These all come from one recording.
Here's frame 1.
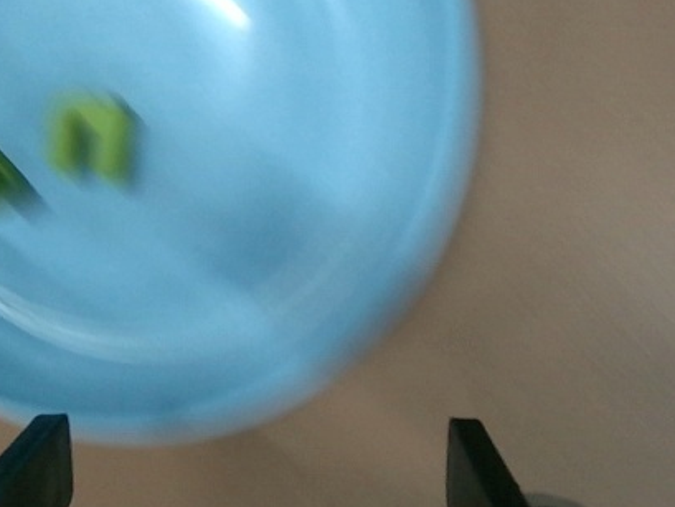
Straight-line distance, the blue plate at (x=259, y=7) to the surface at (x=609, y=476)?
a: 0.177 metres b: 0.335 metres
a
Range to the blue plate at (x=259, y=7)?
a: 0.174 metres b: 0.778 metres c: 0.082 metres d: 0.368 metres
a
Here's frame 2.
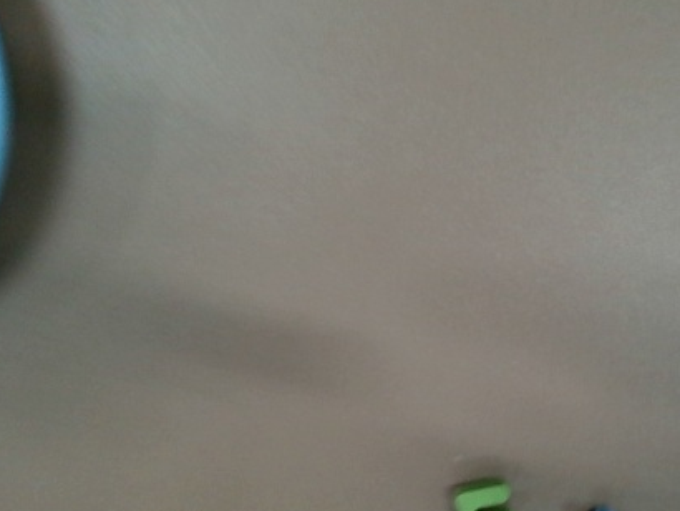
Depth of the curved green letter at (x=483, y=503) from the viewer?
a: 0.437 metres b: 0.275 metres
b
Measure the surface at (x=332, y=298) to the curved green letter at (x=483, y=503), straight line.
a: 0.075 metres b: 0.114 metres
b
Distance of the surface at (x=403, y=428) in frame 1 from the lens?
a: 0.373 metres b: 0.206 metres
b
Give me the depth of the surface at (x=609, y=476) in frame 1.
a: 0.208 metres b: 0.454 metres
a
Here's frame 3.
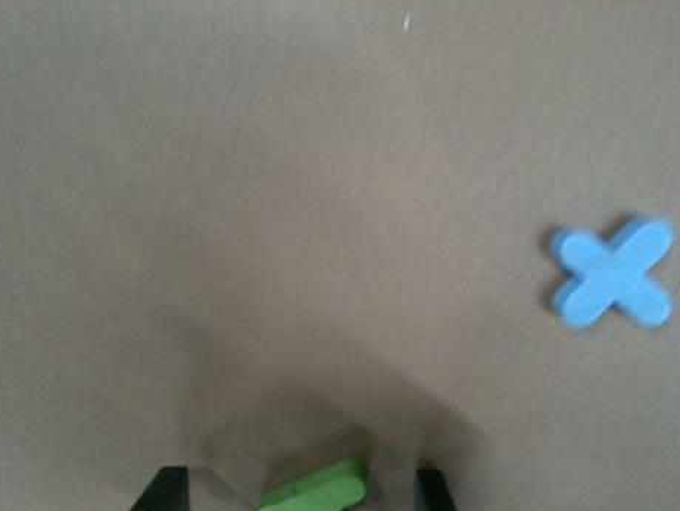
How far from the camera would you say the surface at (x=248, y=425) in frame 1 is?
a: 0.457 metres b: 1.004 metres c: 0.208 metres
c
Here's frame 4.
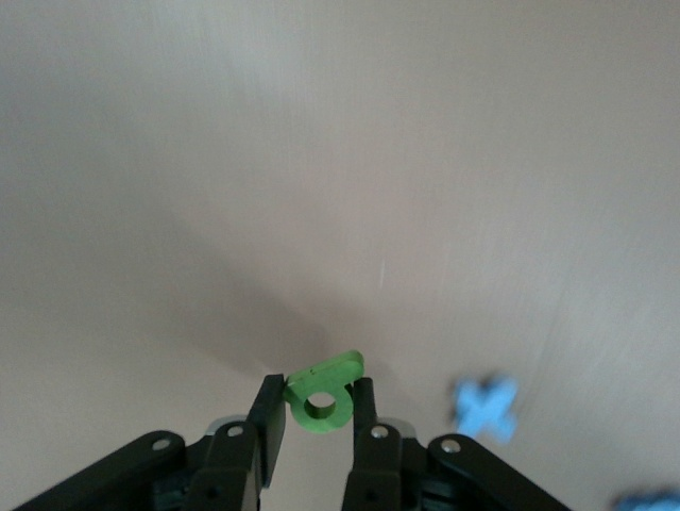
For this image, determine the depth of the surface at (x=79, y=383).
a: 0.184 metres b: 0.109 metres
a
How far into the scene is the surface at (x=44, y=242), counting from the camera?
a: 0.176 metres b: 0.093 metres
a
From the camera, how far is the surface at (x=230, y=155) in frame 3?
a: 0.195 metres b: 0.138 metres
b
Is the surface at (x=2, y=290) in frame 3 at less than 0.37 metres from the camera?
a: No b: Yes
b
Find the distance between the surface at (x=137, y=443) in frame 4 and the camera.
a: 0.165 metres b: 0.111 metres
b
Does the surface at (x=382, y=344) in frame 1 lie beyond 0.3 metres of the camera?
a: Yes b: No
b
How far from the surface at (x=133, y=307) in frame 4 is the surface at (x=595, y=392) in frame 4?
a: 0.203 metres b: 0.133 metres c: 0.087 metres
a
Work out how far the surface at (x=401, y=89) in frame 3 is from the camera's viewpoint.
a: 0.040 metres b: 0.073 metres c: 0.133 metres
c
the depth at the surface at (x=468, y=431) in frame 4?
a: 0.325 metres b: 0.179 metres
b
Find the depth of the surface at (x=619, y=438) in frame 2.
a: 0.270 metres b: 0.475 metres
a
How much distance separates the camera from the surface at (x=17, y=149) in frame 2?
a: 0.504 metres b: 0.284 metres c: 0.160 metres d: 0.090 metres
b
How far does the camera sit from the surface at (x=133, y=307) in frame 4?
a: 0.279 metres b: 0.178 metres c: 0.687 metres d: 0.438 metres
b
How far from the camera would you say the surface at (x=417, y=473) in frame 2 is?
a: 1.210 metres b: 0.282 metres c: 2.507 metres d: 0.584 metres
b
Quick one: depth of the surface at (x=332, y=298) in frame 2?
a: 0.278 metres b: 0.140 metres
a
